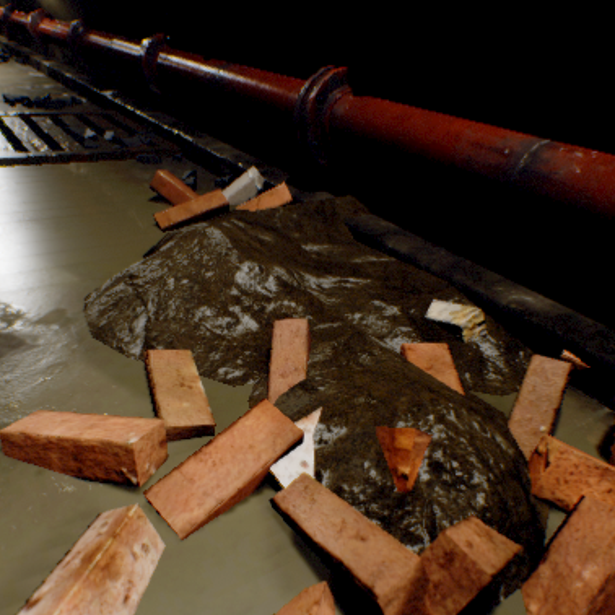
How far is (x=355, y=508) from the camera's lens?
944mm

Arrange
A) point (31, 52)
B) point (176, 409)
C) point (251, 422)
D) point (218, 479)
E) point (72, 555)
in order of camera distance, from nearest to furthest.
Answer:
point (72, 555), point (218, 479), point (251, 422), point (176, 409), point (31, 52)

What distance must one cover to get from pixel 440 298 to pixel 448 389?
0.54 metres

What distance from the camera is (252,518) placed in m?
0.94

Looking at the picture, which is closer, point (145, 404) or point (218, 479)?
point (218, 479)

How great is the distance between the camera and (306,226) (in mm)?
2144

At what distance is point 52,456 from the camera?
0.98 metres

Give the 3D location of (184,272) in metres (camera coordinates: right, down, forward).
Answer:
(-0.37, -0.09, 1.55)

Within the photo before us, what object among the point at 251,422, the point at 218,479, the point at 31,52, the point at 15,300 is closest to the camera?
the point at 218,479

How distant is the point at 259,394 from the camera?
1266mm

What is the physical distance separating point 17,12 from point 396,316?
8.85 metres

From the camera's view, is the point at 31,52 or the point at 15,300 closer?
the point at 15,300

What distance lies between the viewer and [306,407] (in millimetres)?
1143

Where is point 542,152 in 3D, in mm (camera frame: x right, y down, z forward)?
(655, -422, 1587)

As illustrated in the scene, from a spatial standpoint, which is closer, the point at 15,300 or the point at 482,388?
the point at 482,388

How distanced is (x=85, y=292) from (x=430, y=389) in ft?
3.84

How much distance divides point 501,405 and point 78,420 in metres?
1.03

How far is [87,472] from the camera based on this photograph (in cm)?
97

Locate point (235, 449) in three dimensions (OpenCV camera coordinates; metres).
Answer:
(-0.15, 0.29, 1.00)

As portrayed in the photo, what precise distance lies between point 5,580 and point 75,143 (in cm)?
311

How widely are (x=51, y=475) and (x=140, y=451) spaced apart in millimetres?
203

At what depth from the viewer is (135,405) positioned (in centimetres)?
120

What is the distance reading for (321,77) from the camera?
228 cm
